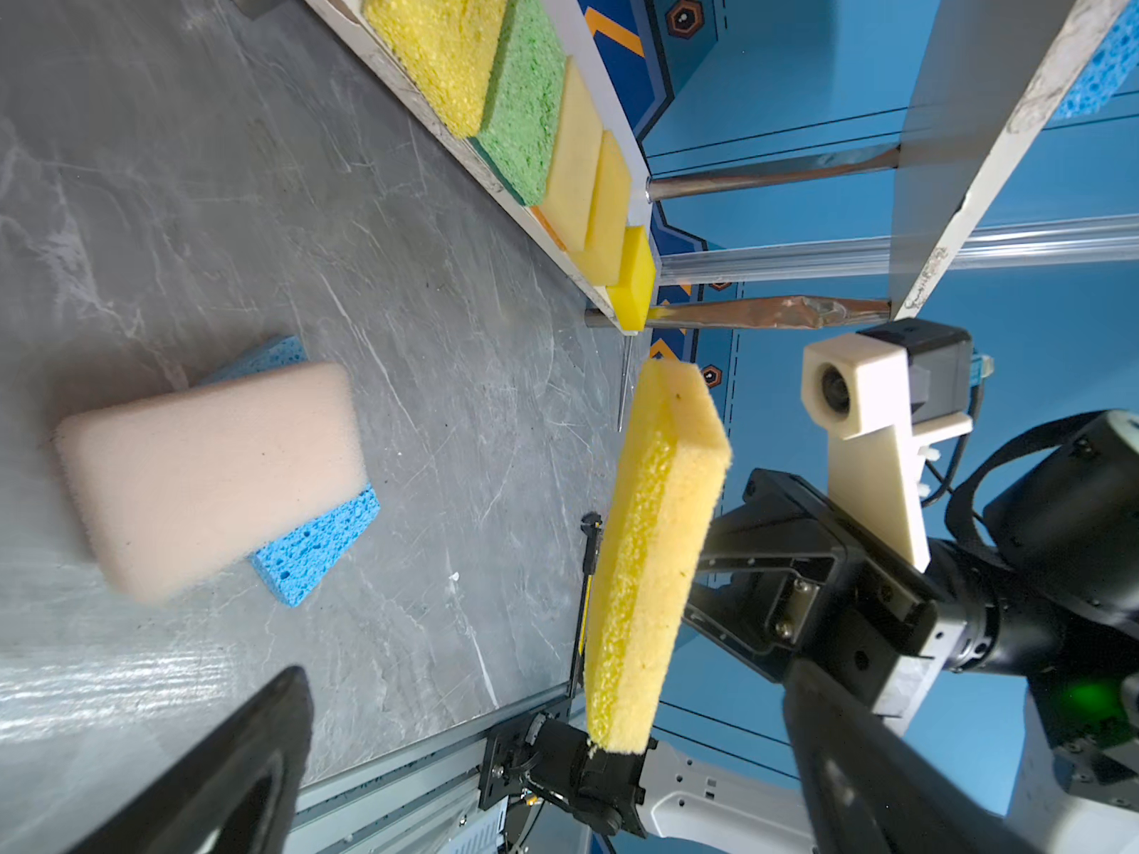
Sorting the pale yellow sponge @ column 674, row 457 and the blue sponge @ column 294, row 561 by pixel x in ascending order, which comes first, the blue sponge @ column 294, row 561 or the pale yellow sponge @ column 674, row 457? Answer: the blue sponge
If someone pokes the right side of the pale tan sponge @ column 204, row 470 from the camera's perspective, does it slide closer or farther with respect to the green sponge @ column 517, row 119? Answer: farther
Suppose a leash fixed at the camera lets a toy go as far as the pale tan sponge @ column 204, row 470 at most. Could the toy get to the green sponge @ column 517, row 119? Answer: no
